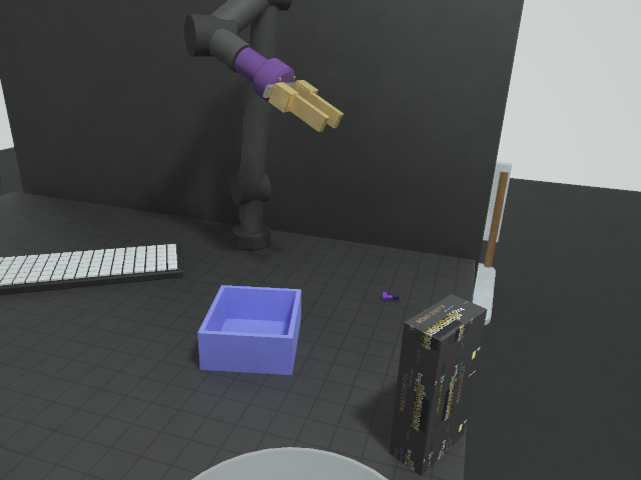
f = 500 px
Camera-to-bin located at <250, 318> range?
=> around 0.771 m
camera to the box located at <435, 381> longer than camera to the spot at pixel <306, 452>? (yes/no)
=> yes
Which one is more in the foreground, the keyboard located at <89, 268> or the spot at pixel <40, 87>?
=> the keyboard located at <89, 268>
Depth to the spot at pixel <277, 158>, please.
=> around 1.104 m
What's the z-distance of the spot at pixel <226, 333> from the camera?
=> around 0.639 m
Need the farther of the spot at pixel <414, 331> and the spot at pixel <412, 298> from the camera.
=> the spot at pixel <412, 298>
